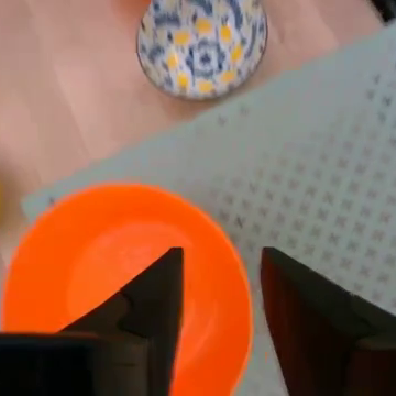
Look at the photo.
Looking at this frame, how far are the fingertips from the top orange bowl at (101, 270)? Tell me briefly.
Straight-line range from the fingertips to the top orange bowl at (101, 270): 10.6 centimetres.

